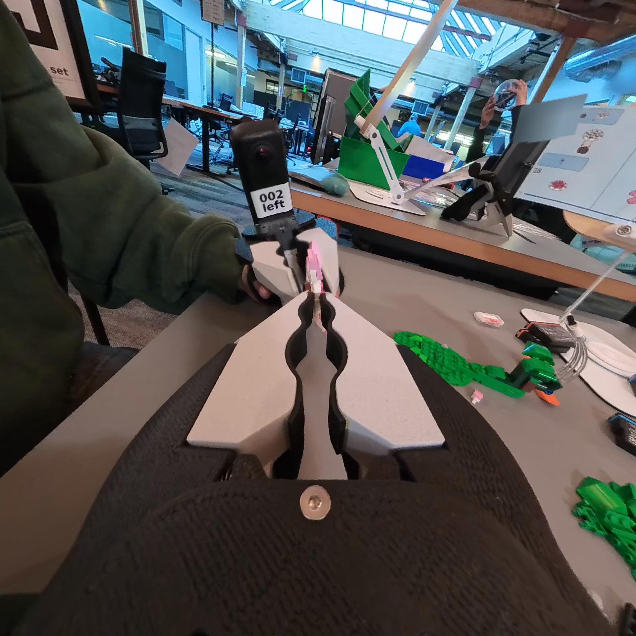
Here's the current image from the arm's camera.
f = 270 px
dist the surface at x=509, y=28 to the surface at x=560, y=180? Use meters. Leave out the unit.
7.54

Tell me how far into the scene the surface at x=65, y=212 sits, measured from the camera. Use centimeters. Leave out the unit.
27

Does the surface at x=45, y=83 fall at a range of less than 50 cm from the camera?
yes

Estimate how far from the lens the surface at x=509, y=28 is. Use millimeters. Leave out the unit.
4899

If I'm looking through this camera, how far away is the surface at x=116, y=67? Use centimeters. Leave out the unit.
202

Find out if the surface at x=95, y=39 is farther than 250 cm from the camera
yes

